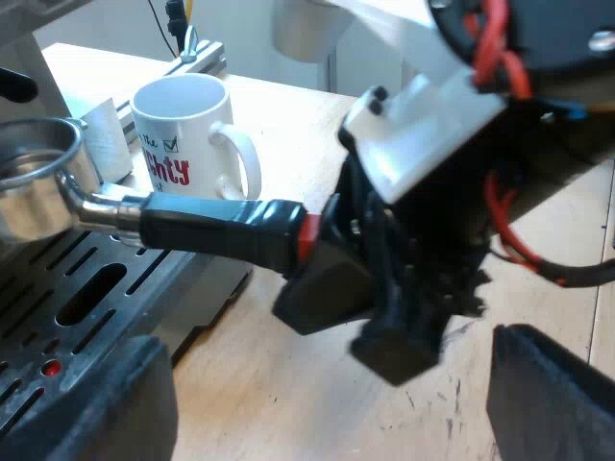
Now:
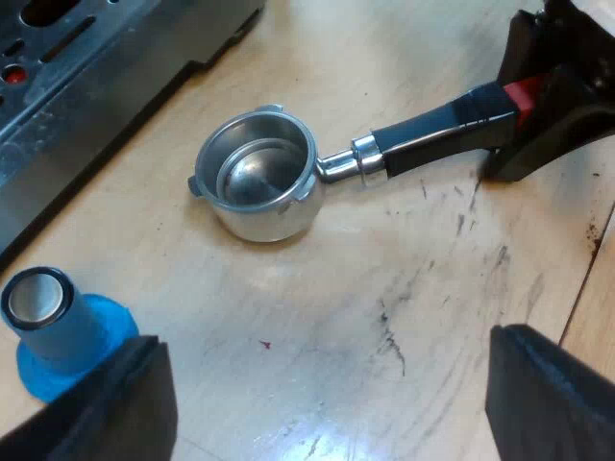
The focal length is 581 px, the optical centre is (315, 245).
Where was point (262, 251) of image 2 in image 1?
out of view
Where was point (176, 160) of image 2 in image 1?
[189, 413]
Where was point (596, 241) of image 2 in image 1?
hidden
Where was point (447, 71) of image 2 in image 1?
hidden
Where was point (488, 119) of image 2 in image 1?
moved
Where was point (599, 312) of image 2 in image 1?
out of view
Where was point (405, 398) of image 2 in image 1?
out of view
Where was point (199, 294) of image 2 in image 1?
out of view
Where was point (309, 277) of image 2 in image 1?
out of view
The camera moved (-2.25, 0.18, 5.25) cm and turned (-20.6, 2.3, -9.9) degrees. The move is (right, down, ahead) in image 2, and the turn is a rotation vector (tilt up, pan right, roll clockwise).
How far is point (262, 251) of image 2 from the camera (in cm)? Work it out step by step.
Match in image 1: out of view, so can't triangulate
Depth ≈ 29.9 cm
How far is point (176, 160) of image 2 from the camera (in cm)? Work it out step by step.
Match in image 1: (189, 413)
Lens distortion: small
Without the rotation = (189, 413) rotated by (20.6, -2.3, 9.9) degrees = (160, 176)
Shift in x = 160 - 176 = -16 px
Pixels from centre = 160 - 315 = -155 px
Depth = (focal length · move right - pixels from centre · move ahead) / shift = (581 · (-2.25) - (-155) · 5.25) / (-16) = (-1307.25 - (-813.75)) / (-16) = -493.5 / (-16) = 30.8 cm
